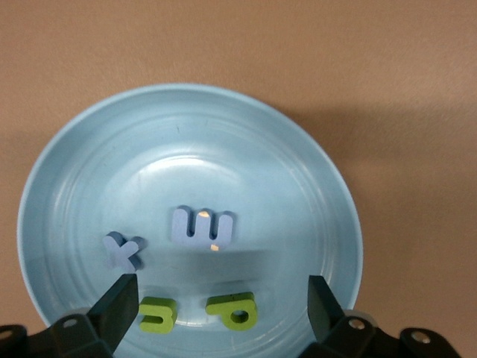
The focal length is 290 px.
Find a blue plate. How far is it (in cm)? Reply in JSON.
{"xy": [154, 149], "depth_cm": 17.2}
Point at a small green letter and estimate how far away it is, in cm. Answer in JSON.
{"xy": [235, 309], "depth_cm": 18.6}
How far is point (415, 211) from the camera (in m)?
0.178
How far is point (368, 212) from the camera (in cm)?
18.0
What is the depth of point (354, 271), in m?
0.162
